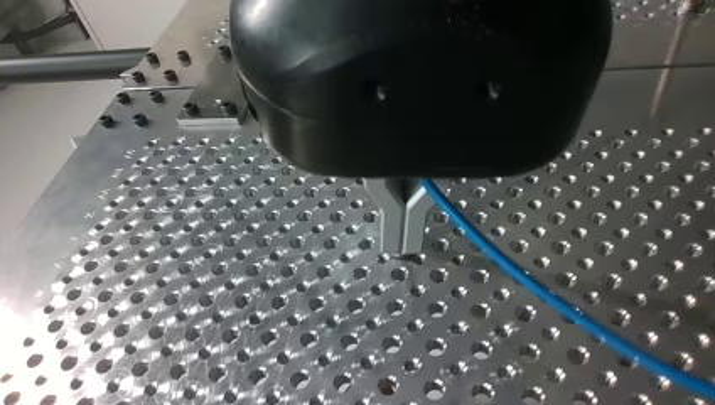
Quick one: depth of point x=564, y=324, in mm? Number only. 233
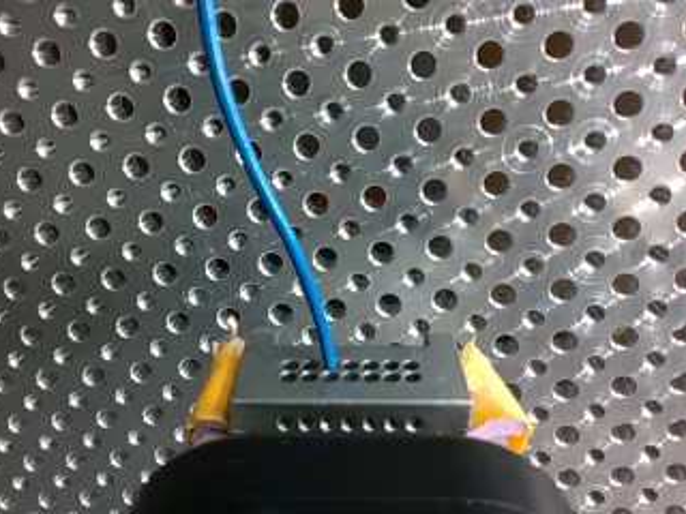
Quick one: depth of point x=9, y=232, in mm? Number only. 237
